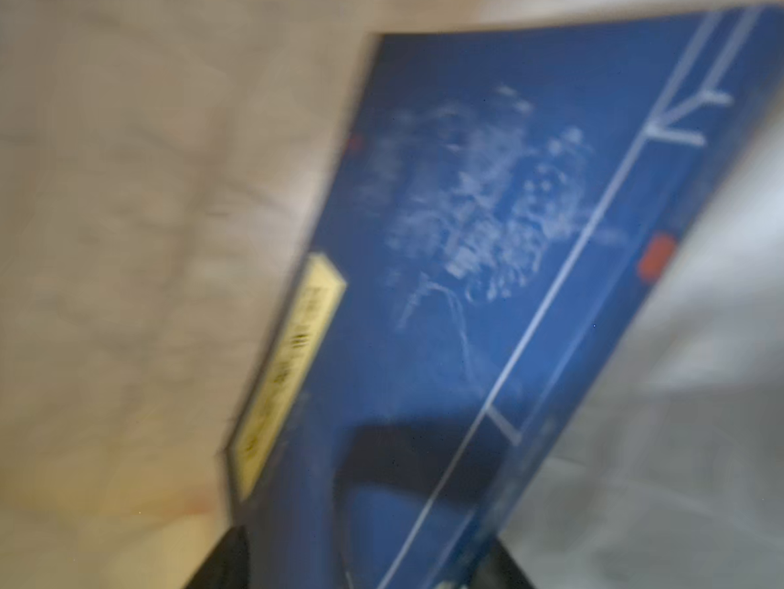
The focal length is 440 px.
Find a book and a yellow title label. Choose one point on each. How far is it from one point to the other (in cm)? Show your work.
Book: pixel (539, 152), depth: about 8.7 cm
Yellow title label: pixel (323, 284), depth: about 15.6 cm
Offset in the image plane: about 5.3 cm
Depth offset = 15.6 - 8.7 = 6.9 cm
Total distance = sqrt(offset in the image plane^2 + depth offset^2) = sqrt(5.3^2 + 6.9^2) = 8.7 cm
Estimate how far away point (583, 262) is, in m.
0.07
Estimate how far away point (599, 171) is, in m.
0.07
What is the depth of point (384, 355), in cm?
11.6
